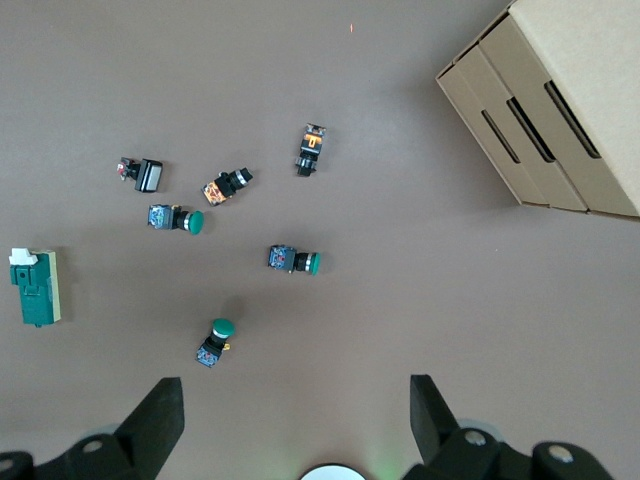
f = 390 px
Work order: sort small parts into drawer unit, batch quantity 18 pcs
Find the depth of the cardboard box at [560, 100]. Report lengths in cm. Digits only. 36
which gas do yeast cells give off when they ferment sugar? carbon dioxide
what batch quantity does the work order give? 18 pcs
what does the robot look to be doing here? It seems to be getting ready to pick up the small items scattered on the grey surface.
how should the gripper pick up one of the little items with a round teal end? Close gently across the sides of its body, keeping clear of the neighbouring items.
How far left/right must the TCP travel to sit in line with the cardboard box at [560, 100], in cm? 23 right
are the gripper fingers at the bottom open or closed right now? open
